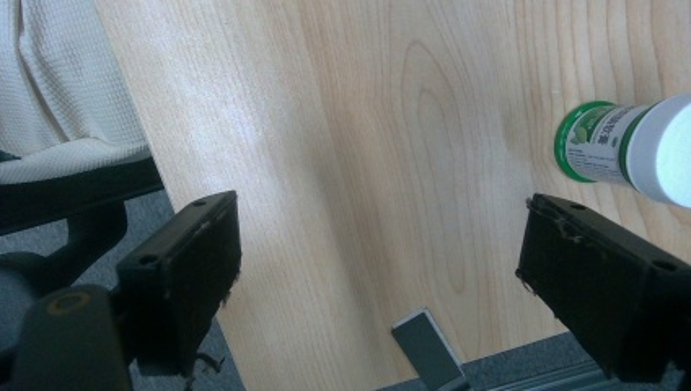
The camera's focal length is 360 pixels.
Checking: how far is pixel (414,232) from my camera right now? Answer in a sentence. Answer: I'd estimate 17.4 centimeters.
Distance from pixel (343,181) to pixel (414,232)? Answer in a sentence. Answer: It comes to 4.4 centimeters.
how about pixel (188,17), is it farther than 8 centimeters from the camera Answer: Yes.
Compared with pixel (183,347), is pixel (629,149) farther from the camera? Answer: Yes.
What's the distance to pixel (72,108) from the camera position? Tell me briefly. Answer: Depth: 21.4 centimeters.
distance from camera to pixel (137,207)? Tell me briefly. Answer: Maybe 80.1 centimeters.
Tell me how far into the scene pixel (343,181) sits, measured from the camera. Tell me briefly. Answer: Around 16.6 centimeters.
